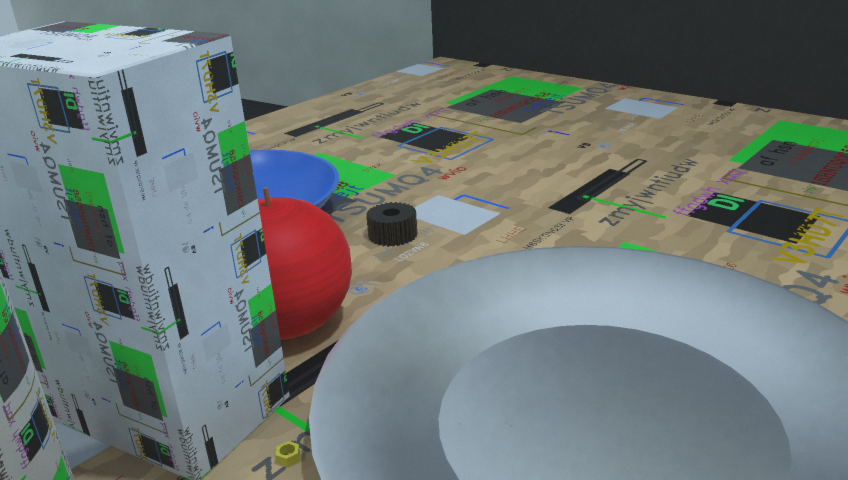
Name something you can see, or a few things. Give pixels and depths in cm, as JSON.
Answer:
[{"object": "box", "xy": [137, 239], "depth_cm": 26.6}]

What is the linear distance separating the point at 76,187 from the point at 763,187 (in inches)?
18.91

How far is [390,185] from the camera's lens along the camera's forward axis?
0.601 meters

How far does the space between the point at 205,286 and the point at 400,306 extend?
125 mm

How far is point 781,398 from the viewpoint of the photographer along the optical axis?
13.45 inches

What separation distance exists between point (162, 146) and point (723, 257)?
0.350 meters

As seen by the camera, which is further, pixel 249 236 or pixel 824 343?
pixel 824 343

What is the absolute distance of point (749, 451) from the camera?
0.315 meters

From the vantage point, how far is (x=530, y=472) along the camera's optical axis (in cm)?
31.1

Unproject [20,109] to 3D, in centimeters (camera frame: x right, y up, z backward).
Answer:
(-14.3, 4.6, -26.6)

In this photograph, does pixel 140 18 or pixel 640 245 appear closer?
pixel 640 245

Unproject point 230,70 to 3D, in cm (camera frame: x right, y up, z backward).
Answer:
(-7.5, 6.6, -29.2)

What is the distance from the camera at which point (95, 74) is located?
24.0cm

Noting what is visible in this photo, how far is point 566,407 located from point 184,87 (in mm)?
215

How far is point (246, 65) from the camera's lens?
3637 mm

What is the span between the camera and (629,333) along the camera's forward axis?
0.396m

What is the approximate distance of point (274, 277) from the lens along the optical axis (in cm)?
37.0

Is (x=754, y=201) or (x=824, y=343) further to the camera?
(x=754, y=201)
